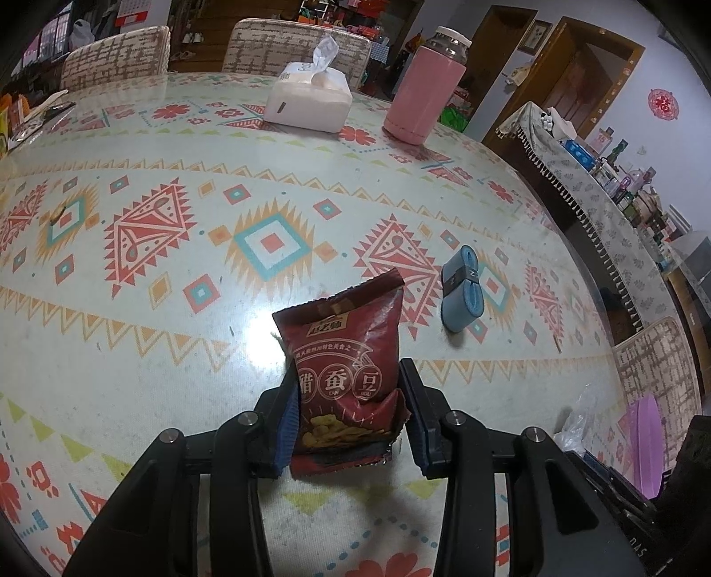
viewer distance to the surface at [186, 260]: 5.6 inches
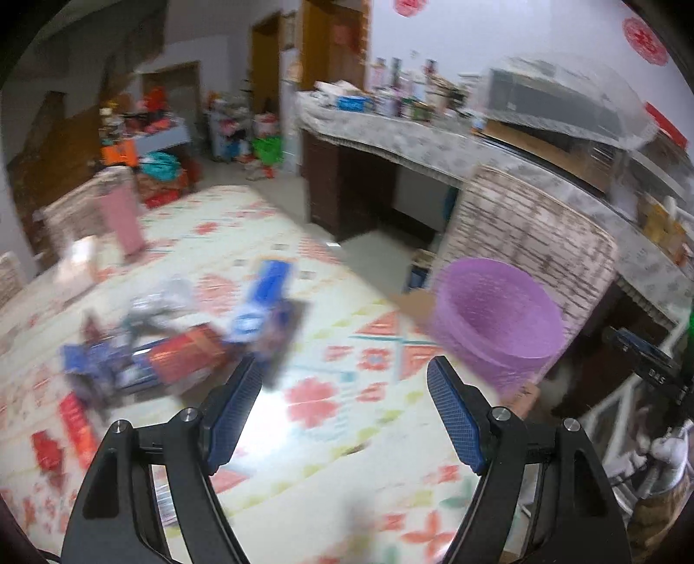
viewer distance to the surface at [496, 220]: 21.1 inches
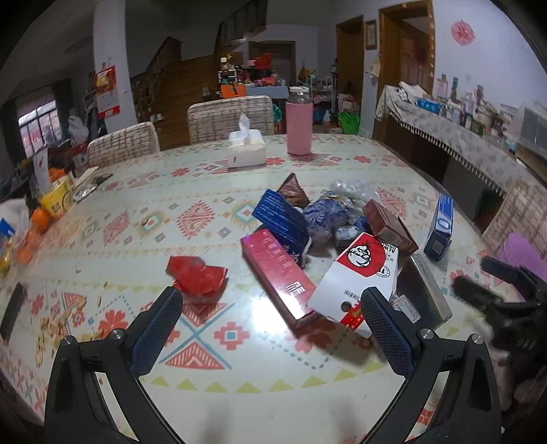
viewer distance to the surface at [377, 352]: 6.8 inches
